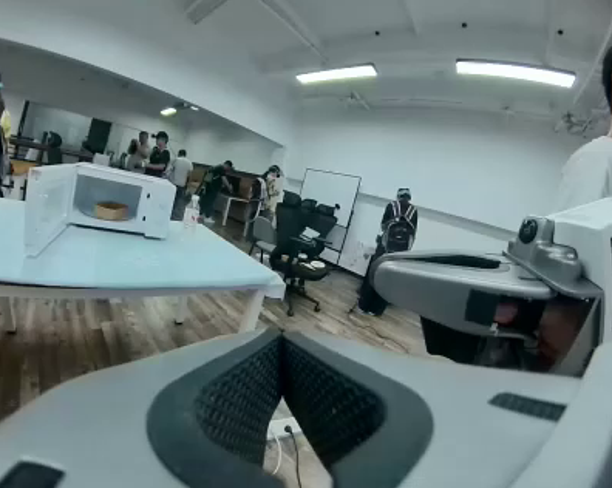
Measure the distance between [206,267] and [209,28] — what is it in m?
4.017

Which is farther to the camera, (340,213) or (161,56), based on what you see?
(340,213)

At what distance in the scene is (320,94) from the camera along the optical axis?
3.872 m

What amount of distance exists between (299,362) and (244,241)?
403.5 centimetres

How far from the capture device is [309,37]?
2.465 meters

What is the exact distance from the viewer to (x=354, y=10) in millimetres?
1949

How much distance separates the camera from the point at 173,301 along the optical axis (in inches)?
70.41

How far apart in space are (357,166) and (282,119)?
191.0 cm

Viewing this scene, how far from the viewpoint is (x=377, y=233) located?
3735 mm

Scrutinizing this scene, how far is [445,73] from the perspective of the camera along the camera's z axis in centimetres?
253.7

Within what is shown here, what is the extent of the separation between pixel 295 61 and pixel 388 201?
277.6 centimetres

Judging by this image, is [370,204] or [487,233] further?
[370,204]

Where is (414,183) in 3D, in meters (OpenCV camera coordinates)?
(1.704, -0.914, 3.406)

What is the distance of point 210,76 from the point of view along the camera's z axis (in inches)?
116.17

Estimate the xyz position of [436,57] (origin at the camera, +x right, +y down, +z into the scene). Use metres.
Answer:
(1.606, -2.129, 2.084)

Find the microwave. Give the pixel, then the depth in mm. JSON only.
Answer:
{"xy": [105, 199], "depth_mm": 908}

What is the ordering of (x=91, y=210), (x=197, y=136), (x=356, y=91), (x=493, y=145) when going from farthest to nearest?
(x=197, y=136) → (x=356, y=91) → (x=493, y=145) → (x=91, y=210)

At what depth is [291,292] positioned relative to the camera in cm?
259.3
